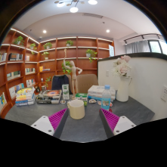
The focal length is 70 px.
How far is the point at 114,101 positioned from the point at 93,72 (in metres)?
2.22

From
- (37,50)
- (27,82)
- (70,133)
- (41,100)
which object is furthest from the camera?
(37,50)

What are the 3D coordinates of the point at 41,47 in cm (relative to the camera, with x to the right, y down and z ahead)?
(-184.3, -157.0, 208.2)

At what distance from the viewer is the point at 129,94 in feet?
1.80

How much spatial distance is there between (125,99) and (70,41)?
2.48 metres

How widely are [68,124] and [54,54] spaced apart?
266.3 centimetres

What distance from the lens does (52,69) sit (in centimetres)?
245.3

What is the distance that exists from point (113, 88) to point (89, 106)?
0.937 feet

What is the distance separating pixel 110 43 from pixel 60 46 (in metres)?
2.19

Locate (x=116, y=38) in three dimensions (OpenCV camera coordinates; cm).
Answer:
(140.3, -195.0, 206.2)

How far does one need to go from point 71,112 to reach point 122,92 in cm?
40.7

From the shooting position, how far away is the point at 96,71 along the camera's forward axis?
2.63 m

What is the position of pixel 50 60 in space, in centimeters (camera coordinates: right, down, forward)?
(-135.6, -92.1, 233.4)

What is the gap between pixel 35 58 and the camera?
2120 millimetres

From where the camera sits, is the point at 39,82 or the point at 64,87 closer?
the point at 64,87

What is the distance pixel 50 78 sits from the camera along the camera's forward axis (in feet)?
8.25

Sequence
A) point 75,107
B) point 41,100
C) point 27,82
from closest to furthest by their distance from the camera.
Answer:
point 75,107
point 41,100
point 27,82

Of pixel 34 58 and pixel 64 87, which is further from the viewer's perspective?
pixel 34 58

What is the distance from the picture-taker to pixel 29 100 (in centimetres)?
42.3

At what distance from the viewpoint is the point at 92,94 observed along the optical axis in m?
0.55

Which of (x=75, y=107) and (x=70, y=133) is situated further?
(x=75, y=107)

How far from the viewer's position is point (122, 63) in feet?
1.39

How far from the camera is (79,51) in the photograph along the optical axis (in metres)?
2.36
